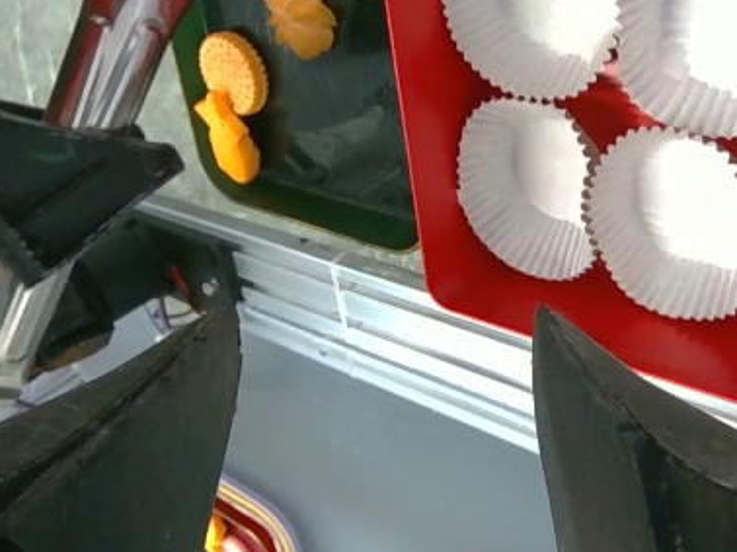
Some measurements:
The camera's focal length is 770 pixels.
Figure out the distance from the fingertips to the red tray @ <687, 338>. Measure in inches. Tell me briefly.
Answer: The distance from the fingertips to the red tray @ <687, 338> is 7.5 inches.
